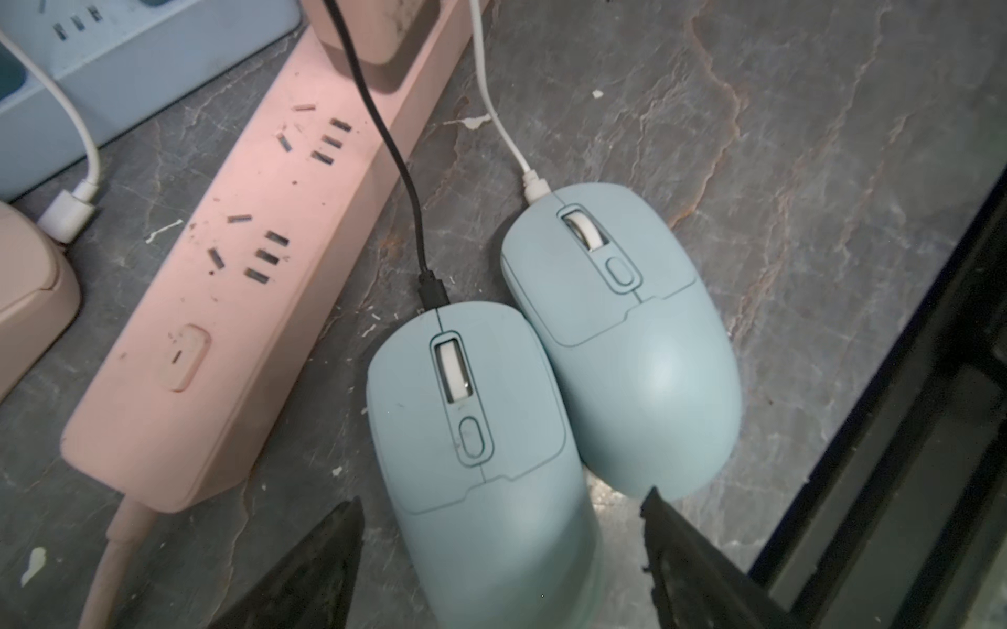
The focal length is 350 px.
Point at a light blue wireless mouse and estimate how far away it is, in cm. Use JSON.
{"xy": [599, 271], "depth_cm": 11.2}
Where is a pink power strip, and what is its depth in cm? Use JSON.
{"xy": [180, 407], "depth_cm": 10.4}
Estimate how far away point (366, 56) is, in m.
0.112
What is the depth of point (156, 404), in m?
0.104
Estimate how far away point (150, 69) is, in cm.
13.7
